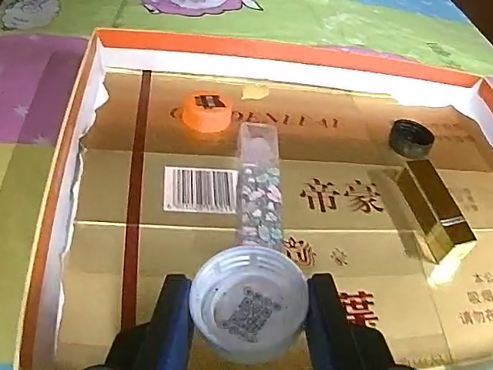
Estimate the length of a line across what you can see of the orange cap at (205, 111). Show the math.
Real size ≈ 3.1 cm
Edges: (187, 96), (226, 130)
Apparent size = √((226 - 187)² + (130 - 96)²) = 52 px
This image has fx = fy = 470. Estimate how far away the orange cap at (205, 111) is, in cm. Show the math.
Distance from the camera = focal length · real size / apparent size = 470 · 3.1 / 52 = 28.0 cm
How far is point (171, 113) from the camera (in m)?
0.291
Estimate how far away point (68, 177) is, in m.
0.224
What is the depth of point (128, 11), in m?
0.388
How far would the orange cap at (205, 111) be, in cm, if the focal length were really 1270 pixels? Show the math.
Distance from the camera = focal length · real size / apparent size = 1270 · 3.1 / 52 = 75.7 cm
